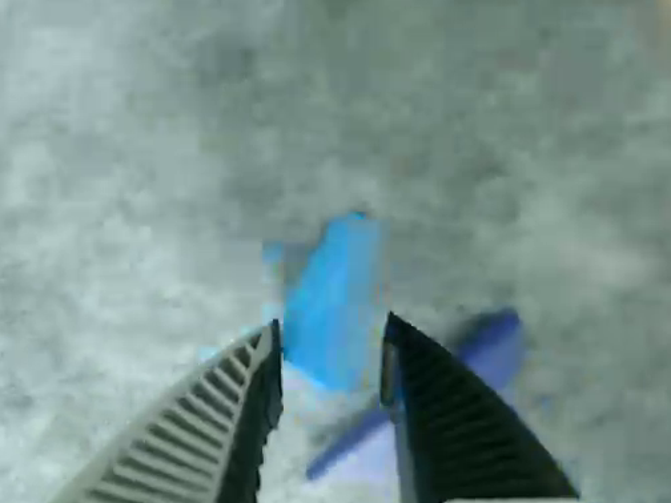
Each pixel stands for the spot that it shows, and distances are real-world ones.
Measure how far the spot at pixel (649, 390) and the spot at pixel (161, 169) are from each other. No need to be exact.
~0.13 m

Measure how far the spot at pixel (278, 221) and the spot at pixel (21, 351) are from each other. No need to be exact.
~0.07 m

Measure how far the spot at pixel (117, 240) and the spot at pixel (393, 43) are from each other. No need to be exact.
~0.07 m

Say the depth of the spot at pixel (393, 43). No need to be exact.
~0.11 m

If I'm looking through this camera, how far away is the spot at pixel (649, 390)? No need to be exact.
~0.15 m

